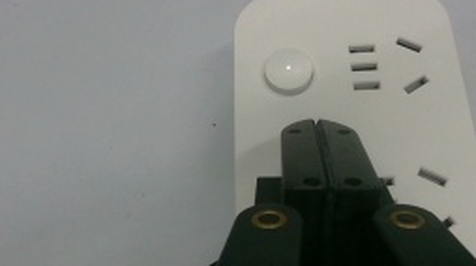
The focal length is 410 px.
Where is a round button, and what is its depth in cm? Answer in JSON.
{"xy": [287, 64], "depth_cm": 12.5}
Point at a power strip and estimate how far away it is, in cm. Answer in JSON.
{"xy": [345, 55], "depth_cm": 12.7}
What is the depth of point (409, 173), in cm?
11.4
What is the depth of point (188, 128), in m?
0.156
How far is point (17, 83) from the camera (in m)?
0.167
